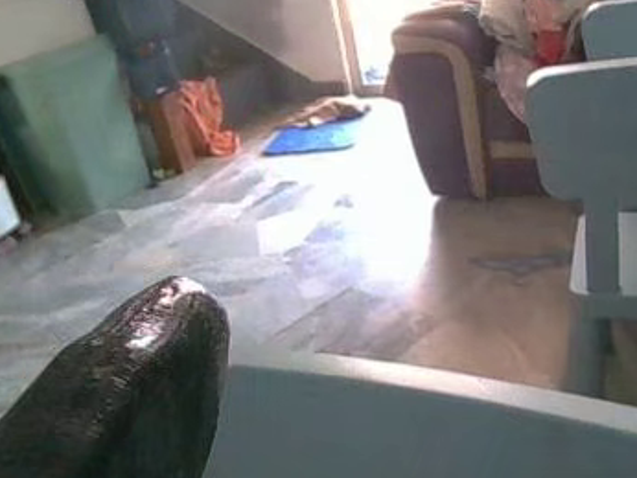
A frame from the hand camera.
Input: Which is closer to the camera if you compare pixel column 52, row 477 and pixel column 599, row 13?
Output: Pixel column 52, row 477.
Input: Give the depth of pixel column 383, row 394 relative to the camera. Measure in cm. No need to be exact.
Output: 44 centimetres.
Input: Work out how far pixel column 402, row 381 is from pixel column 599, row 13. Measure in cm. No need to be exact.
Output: 102 centimetres.
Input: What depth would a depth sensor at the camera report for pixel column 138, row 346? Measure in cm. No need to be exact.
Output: 8 centimetres.
